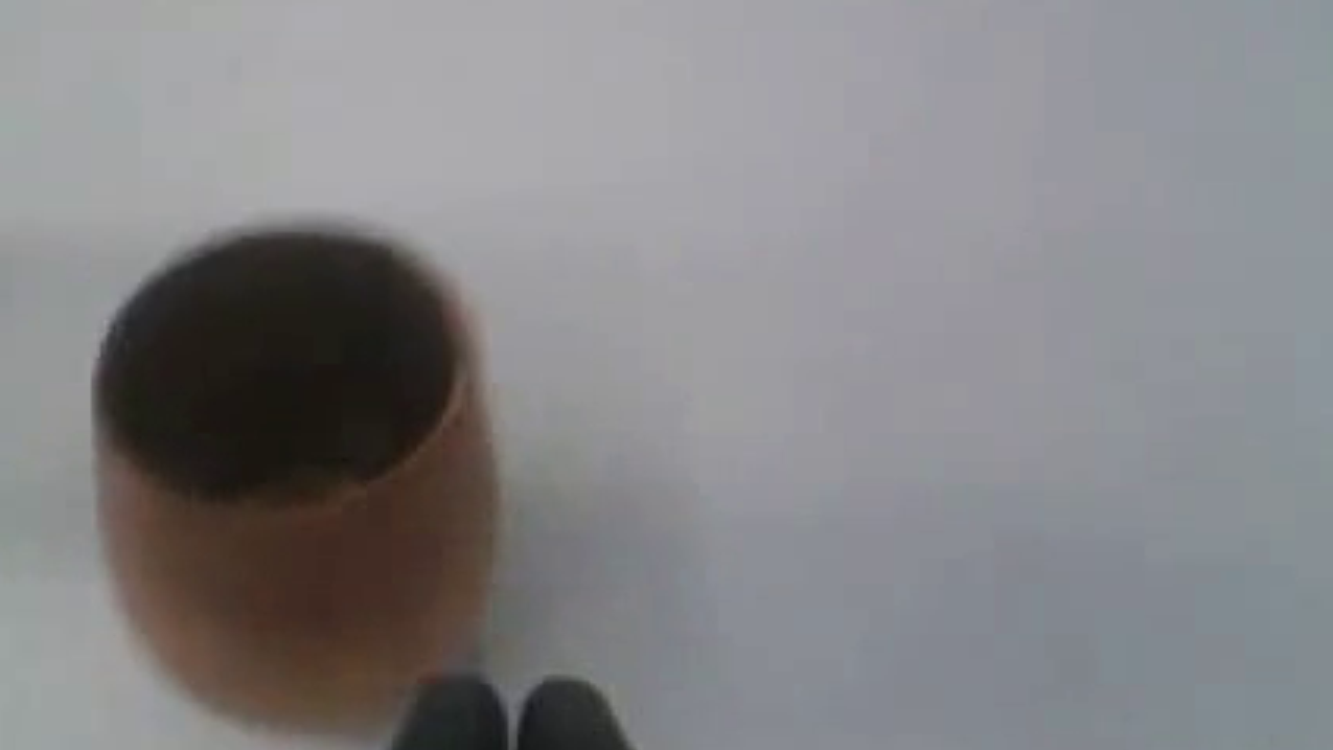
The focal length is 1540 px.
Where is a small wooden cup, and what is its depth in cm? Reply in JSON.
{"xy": [293, 437], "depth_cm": 31.4}
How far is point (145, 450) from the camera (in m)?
0.280
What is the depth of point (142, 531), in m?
0.258
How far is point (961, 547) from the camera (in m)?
0.330
